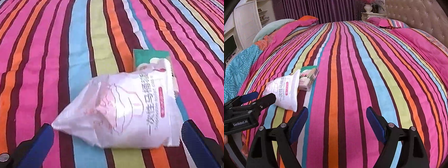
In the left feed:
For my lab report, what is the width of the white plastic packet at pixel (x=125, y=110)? 2.7 inches.
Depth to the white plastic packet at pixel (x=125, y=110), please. 5.0 inches.
